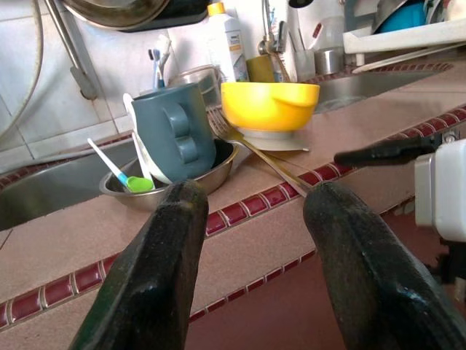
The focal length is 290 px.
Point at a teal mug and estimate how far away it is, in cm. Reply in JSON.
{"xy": [173, 129], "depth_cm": 25.1}
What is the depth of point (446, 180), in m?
0.143
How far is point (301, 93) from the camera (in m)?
0.266
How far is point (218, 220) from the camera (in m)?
0.240
